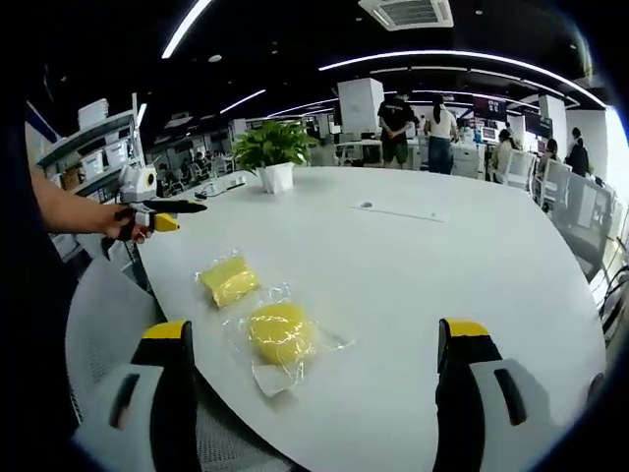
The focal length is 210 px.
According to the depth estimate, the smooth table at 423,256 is 36.4 centimeters from the camera.
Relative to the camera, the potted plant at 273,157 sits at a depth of 82.2 centimeters.
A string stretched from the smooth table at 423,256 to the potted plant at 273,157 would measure 69.9 centimeters.
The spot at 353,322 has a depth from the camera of 25.9 centimeters.
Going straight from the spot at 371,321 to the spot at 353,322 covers 2.4 centimeters.
